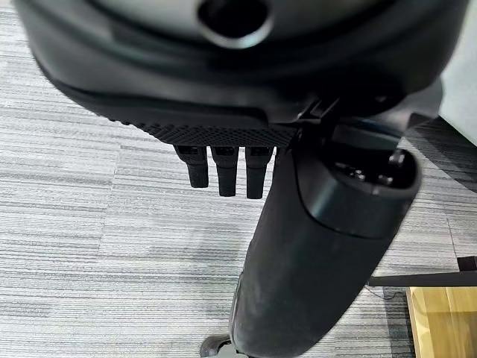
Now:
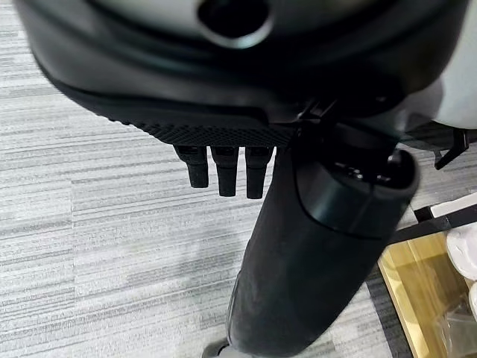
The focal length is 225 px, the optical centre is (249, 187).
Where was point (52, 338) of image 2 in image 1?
[68, 287]
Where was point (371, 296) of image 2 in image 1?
[390, 336]
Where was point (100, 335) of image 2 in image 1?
[112, 296]
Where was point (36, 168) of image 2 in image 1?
[92, 127]
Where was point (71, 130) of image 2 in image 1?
hidden
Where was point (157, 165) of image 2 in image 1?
hidden
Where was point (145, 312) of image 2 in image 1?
[158, 286]
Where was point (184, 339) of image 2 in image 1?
[188, 324]
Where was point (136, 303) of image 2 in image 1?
[151, 275]
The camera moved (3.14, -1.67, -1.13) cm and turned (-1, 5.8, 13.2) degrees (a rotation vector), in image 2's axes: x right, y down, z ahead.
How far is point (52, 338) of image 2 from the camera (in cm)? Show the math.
Same point in image 1: (68, 287)
Lens distortion: small
Without the rotation = (68, 287) rotated by (1, -5.8, -13.2) degrees = (60, 335)
Shift in x = 60 - 52 = 8 px, too small to triangulate
Estimated depth ≈ 45.7 cm
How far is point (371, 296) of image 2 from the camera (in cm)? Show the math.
Same point in image 1: (390, 336)
Lens distortion: small
Without the rotation = (390, 336) rotated by (1, -5.8, -13.2) degrees = (386, 291)
Shift in x = 386 - 371 = 15 px
Pixels from centre = 386 - 249 = 137 px
Depth = (focal length * move right - pixels from centre * move ahead) / shift = (225 * 3.14 - 137 * (-1.13)) / 15 = (706.5 - (-154.81)) / 15 = 861.31 / 15 = 57.4 cm
